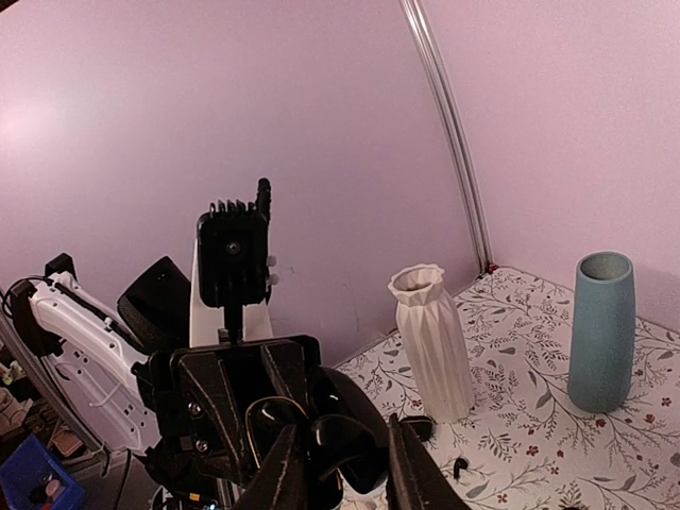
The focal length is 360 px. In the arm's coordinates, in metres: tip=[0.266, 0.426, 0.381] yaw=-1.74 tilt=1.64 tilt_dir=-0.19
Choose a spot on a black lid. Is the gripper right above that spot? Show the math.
Black lid: pixel (362, 436)
Spot straight below the gripper: (352, 449)
Offset right in the image ≈ 0.003 m
Offset up in the image ≈ 0.004 m
Image right, in the arm's axes = (cos(yaw), sin(yaw)) = (cos(-1.74), sin(-1.74)) = (-0.168, -0.986)
Image up, in the arm's axes = (-sin(yaw), cos(yaw)) = (0.986, -0.168)
Move = offset right × image right + offset up × image up = 0.003 × (-0.168, -0.986) + 0.004 × (0.986, -0.168) = (0.003, -0.004) m
Target = tip + move = (0.266, 0.426) + (0.003, -0.004) = (0.269, 0.422) m
Length of the move = √(0.003² + (-0.004)²) = 0.005 m
Lined up (within 0.02 m)? 0.005 < 0.02, so yes
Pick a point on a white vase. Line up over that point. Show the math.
White vase: pixel (436, 340)
Spot straight below the gripper: (352, 449)
Offset right in the image ≈ 0.049 m
Offset up in the image ≈ 0.287 m
Image right, in the arm's axes = (cos(yaw), sin(yaw)) = (cos(-1.74), sin(-1.74)) = (-0.168, -0.986)
Image up, in the arm's axes = (-sin(yaw), cos(yaw)) = (0.986, -0.168)
Move = offset right × image right + offset up × image up = 0.049 × (-0.168, -0.986) + 0.287 × (0.986, -0.168) = (0.275, -0.097) m
Target = tip + move = (0.266, 0.426) + (0.275, -0.097) = (0.541, 0.329) m
Length of the move = √(0.275² + (-0.097)²) = 0.292 m
Lined up before moving (within 0.02 m)? 0.292 ≥ 0.02, so no
